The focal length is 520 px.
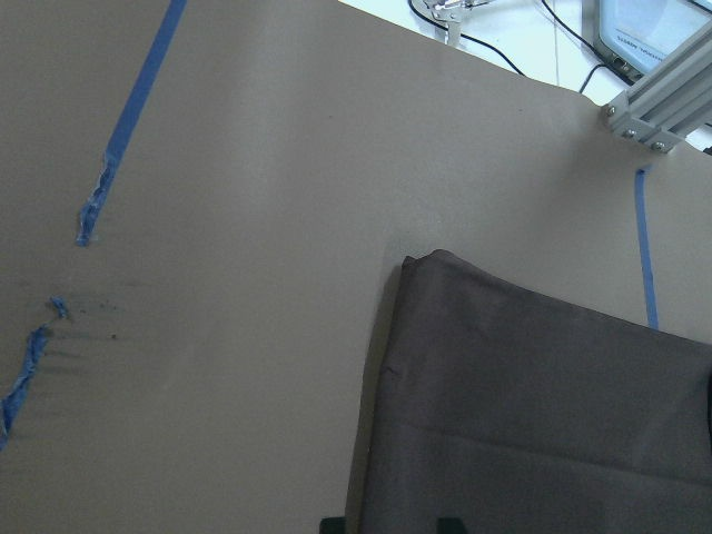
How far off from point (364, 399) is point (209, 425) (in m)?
0.087

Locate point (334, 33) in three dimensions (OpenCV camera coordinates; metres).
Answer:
(-0.017, -0.182, 0.398)

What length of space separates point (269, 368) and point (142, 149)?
0.152 m

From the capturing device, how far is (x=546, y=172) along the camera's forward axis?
420 mm

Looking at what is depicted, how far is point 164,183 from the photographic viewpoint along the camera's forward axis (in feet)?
1.008

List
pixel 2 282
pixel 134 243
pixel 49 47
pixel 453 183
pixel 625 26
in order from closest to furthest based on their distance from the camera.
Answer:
1. pixel 2 282
2. pixel 134 243
3. pixel 49 47
4. pixel 453 183
5. pixel 625 26

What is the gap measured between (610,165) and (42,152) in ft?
1.407

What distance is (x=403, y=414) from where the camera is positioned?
0.991ft

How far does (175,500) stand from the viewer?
9.80 inches

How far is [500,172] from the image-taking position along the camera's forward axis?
1.323ft

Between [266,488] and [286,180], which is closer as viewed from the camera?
[266,488]

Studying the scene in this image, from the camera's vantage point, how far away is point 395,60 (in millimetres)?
410

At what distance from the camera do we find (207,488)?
25.5 cm

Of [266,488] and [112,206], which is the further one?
[112,206]

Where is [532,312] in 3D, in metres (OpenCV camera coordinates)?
(0.123, 0.029, 0.363)

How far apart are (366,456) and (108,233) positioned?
18.9cm

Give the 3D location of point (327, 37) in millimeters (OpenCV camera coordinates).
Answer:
(-22, -178, 395)

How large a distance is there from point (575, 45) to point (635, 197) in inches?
13.35

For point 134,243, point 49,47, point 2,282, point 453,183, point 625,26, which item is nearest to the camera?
point 2,282

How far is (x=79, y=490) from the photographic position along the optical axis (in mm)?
237

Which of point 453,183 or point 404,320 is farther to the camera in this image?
point 453,183

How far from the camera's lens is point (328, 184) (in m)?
0.346

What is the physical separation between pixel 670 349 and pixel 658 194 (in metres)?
0.146
